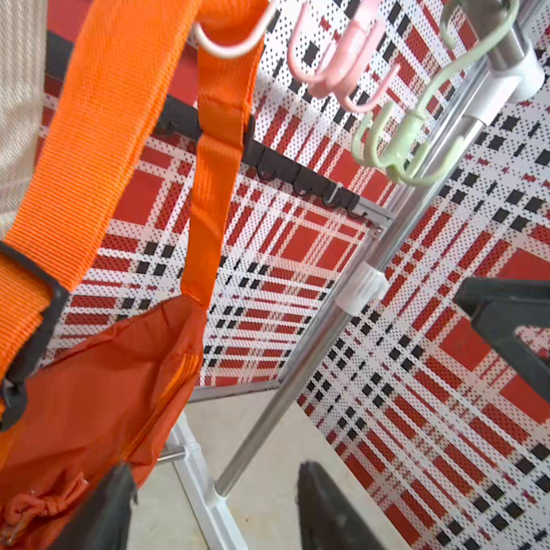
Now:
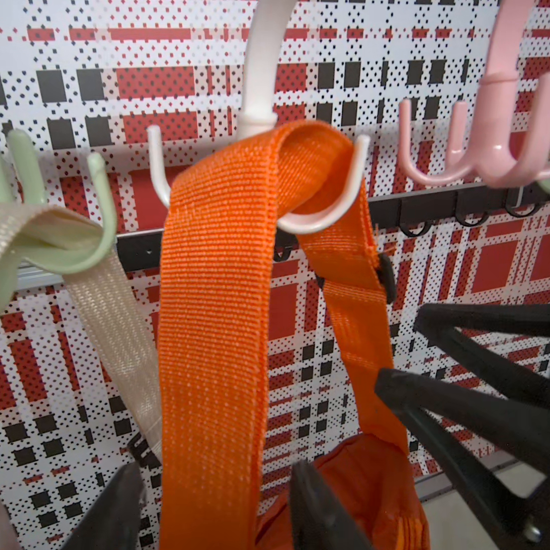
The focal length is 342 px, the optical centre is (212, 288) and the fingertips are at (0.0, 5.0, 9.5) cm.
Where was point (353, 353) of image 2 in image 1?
[201, 209]
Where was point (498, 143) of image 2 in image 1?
[341, 68]
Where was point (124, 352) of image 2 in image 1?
[9, 79]
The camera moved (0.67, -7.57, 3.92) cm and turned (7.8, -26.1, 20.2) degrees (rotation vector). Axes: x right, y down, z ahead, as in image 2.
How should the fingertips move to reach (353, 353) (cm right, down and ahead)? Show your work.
In image 1: (201, 209)
Lens distortion: small, but non-square pixels can throw off triangulation
Estimated depth ~ 21.3 cm
Right of the camera ~ 8.8 cm
Down from the camera ~ 3.8 cm
Offset = (right, down, depth) - fingertips = (8.8, 3.8, 21.3) - (0.0, 5.0, 9.5) = (8.8, -1.2, 11.8) cm
Is that point where the fingertips would close? no
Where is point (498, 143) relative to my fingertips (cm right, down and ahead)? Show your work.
In image 1: (341, 68)
Lens distortion: small
With the camera's turn undone = (341, 68) rotated by (-7.8, 26.1, -20.2) degrees = (438, 19)
Disparity in y = 19 - 143 = -124 px
Pixels from centre = 19 - 288 = -269 px
Depth = (focal length * move down - pixels from centre * move ahead) / disparity = (342 * (-7.57) - (-269) * 3.92) / (-124) = (-2588.94 - (-1054.48)) / (-124) = -1534.46 / (-124) = 12.4 cm
Right of the camera ~ 10.4 cm
Down from the camera ~ -4.9 cm
Offset = (right, down, depth) - fingertips = (10.4, -4.9, 12.4) - (0.0, 5.0, 9.5) = (10.4, -9.9, 2.9) cm
Is that point where the fingertips would close? no
